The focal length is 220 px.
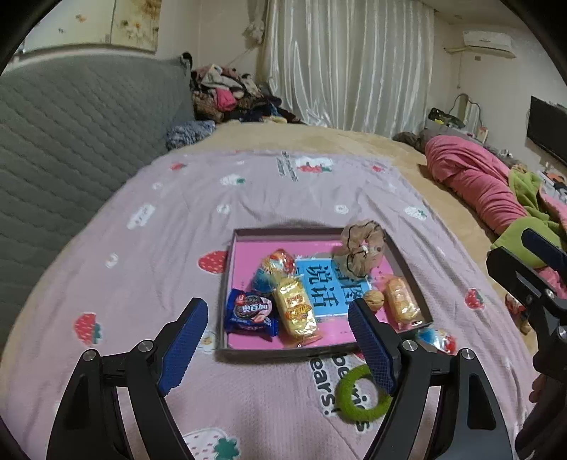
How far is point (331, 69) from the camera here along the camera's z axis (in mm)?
1811

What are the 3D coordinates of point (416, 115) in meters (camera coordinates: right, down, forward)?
(1.881, -1.749, 2.211)

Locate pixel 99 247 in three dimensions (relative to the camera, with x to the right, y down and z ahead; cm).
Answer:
(-39.4, 1.1, 35.7)

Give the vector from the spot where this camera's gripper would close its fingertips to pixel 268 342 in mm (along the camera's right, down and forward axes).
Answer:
(-15, 99, 139)

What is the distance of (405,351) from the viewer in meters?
0.07

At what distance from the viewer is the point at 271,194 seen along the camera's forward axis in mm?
543

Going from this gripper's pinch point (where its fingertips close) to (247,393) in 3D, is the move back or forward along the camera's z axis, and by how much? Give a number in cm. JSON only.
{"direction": "forward", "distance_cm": 8.3}

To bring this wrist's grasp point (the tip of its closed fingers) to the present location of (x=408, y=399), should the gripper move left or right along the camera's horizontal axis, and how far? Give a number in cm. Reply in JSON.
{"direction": "right", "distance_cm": 3.9}

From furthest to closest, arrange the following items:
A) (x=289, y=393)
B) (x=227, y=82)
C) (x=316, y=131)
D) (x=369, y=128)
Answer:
1. (x=369, y=128)
2. (x=227, y=82)
3. (x=316, y=131)
4. (x=289, y=393)

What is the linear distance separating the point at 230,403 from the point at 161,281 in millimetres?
224

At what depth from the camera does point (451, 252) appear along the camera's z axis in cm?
41.5

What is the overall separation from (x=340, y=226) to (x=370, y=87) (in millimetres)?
2562

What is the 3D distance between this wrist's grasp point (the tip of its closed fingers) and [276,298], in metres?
0.16

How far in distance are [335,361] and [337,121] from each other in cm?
259.3

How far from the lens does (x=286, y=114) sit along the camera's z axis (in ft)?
6.13

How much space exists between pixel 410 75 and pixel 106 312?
340.7cm

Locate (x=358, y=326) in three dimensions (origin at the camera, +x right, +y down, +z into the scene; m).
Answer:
(0.039, 0.043, 0.100)

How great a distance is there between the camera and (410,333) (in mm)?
253

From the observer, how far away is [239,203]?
0.50 meters

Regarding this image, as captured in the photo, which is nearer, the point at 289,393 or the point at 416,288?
the point at 289,393

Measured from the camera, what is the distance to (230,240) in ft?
1.36

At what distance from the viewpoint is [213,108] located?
1.35m

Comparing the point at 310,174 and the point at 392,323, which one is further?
the point at 310,174

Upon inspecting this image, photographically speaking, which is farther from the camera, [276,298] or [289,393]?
[276,298]

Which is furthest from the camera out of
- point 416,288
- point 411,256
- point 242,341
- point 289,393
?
point 411,256

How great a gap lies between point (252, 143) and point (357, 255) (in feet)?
2.72

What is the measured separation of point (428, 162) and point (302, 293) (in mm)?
940
